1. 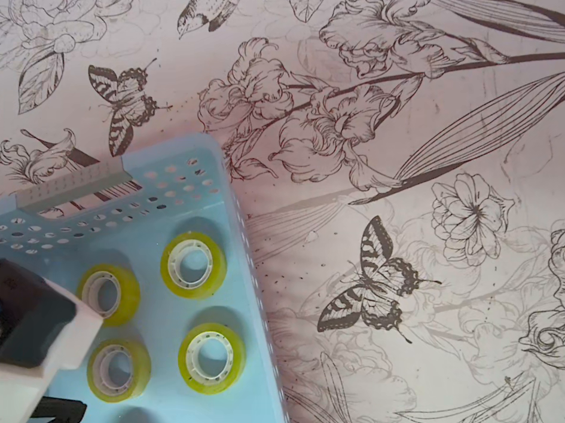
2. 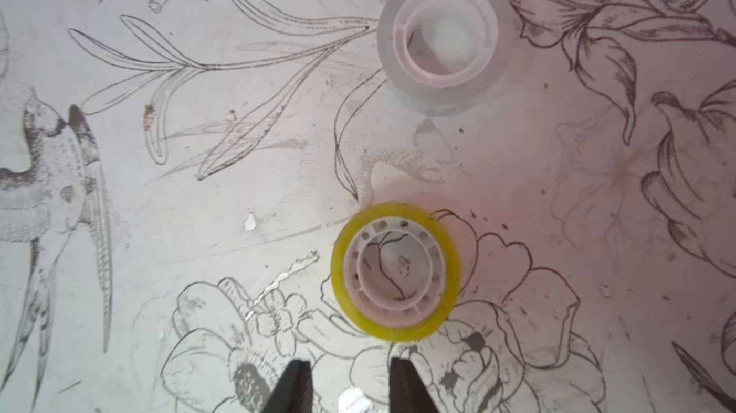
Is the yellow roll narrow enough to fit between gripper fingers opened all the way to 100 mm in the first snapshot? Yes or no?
yes
